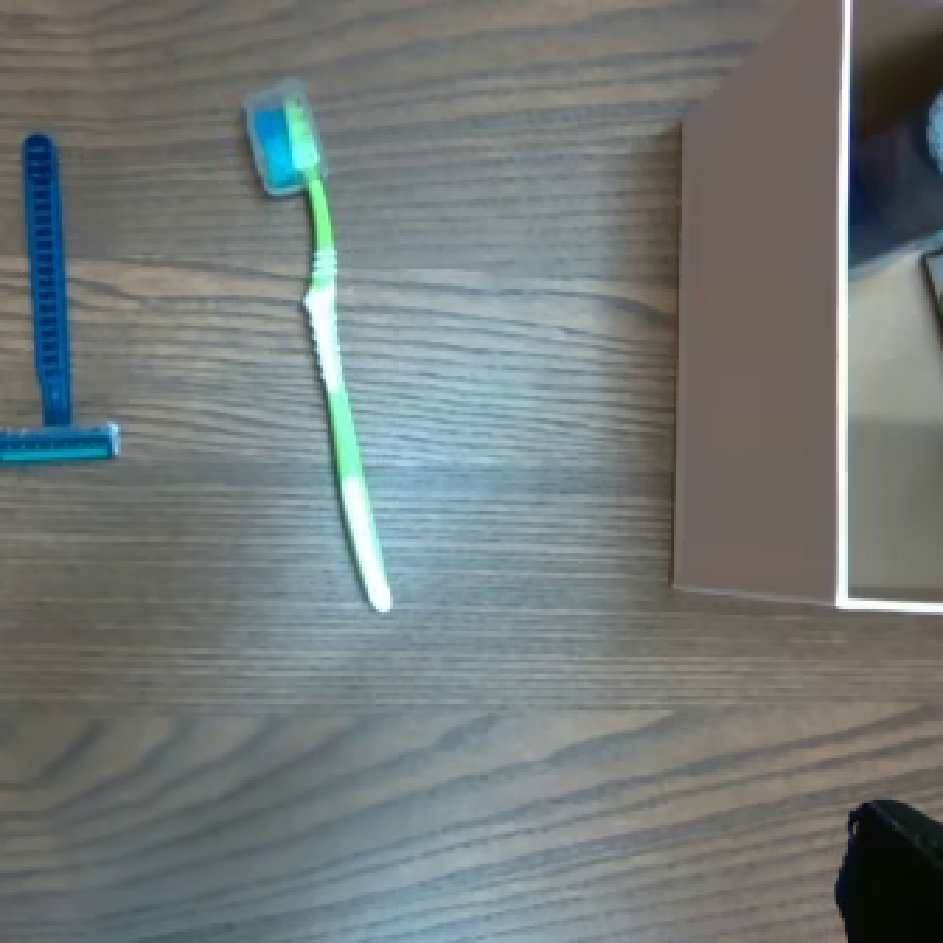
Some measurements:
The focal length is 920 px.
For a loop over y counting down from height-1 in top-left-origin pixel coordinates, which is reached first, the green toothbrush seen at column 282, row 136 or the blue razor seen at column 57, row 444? the blue razor
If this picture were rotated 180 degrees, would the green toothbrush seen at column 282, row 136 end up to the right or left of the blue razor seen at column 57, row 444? left
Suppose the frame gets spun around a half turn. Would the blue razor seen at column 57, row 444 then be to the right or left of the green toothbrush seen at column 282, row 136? right
